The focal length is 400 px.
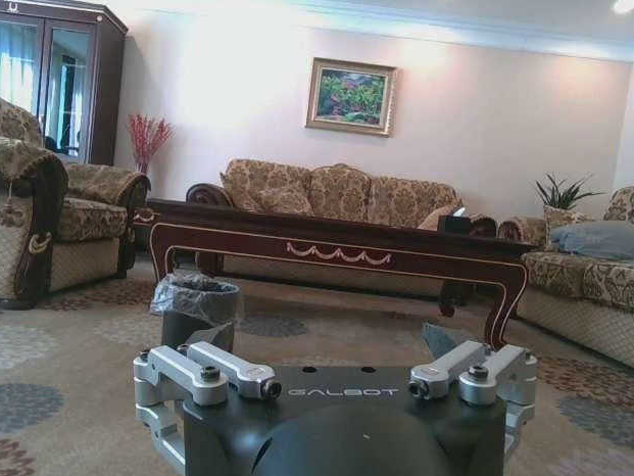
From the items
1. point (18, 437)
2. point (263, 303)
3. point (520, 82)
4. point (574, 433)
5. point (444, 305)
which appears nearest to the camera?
point (18, 437)

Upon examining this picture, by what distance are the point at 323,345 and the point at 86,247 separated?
4.242 ft

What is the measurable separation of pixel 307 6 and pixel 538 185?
268.4cm

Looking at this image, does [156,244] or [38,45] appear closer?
[156,244]

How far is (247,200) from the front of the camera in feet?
10.062

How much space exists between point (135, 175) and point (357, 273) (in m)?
1.564

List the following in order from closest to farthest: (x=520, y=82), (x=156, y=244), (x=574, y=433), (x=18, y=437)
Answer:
(x=18, y=437) → (x=574, y=433) → (x=156, y=244) → (x=520, y=82)

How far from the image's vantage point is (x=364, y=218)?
347.8cm

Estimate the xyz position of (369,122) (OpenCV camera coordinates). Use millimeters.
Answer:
(489, -1092, 3780)

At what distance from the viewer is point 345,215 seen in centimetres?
343.1

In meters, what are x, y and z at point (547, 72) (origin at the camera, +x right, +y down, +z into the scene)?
(2.177, -1.568, 3.790)

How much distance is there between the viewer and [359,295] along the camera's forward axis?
2.844 m

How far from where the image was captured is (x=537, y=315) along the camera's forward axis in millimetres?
2339

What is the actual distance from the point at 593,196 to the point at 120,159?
178.13 inches

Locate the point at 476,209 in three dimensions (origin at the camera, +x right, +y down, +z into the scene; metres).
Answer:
(1.501, -0.265, 3.793)

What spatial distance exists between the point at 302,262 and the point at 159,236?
2.082 ft

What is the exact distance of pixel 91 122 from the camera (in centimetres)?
335.8

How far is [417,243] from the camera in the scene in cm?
174.3

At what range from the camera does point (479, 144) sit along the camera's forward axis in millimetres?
3792

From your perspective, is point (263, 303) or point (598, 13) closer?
point (263, 303)

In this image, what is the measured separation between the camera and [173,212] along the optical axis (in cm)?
172.8

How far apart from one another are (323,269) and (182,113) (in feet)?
7.098

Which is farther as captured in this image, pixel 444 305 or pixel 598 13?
pixel 598 13
